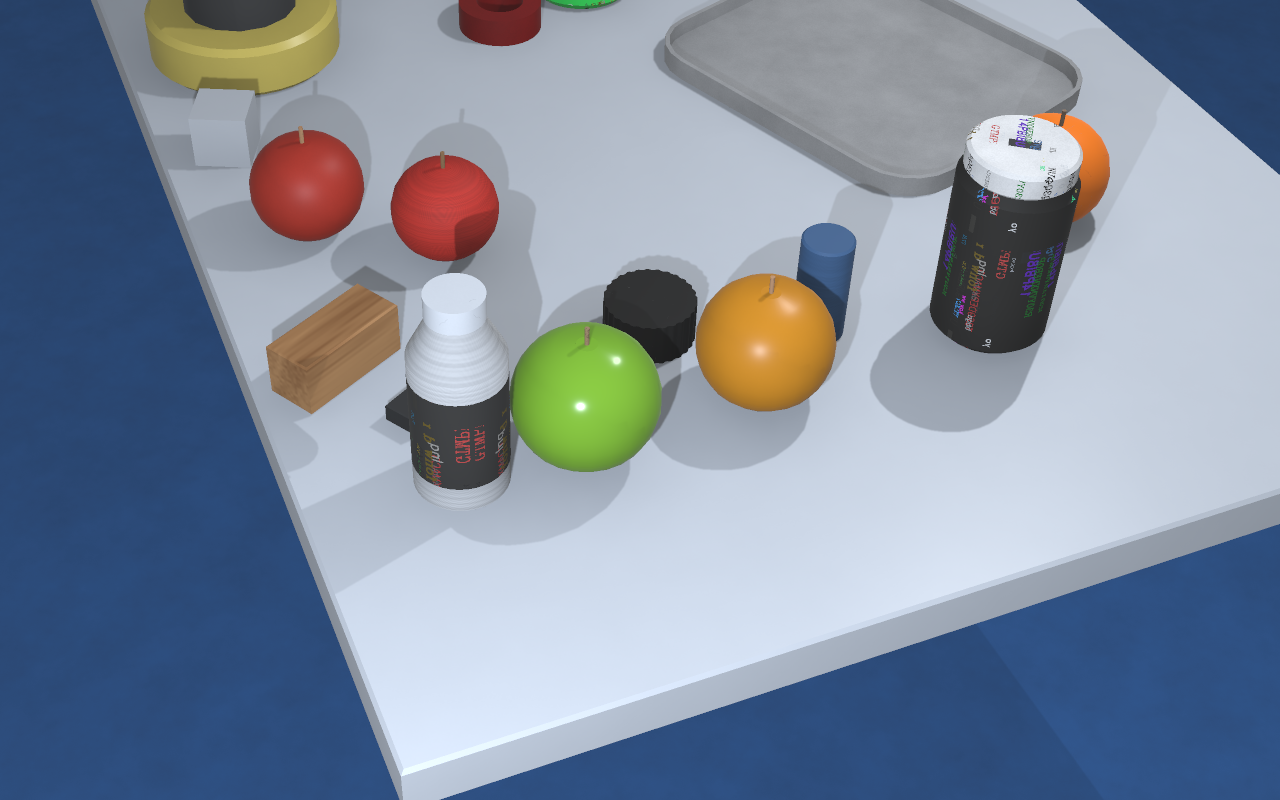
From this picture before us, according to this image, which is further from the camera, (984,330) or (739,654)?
(984,330)

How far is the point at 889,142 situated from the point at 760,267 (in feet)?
0.512

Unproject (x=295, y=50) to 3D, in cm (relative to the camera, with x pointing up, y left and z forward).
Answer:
(22.5, 22.1, 113.2)

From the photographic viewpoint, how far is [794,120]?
3.736 feet

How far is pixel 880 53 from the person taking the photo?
47.36 inches

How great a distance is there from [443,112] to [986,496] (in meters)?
0.452

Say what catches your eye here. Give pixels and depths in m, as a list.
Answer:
- block [333, 348]: 0.914 m
- cap [653, 311]: 0.957 m

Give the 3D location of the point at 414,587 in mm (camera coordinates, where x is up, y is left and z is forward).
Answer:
(-89, 107, 839)

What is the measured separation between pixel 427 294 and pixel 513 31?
43.0 centimetres

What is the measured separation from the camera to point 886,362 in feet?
3.186

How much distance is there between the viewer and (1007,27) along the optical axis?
1.214 metres

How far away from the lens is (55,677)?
1743mm

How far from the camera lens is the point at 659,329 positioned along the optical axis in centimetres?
94.7

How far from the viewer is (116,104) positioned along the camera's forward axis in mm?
2487

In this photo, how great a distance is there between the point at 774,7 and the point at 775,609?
0.555 meters

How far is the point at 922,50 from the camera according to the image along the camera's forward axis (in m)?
1.208

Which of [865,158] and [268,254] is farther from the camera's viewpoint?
[865,158]

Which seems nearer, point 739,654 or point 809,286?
point 739,654
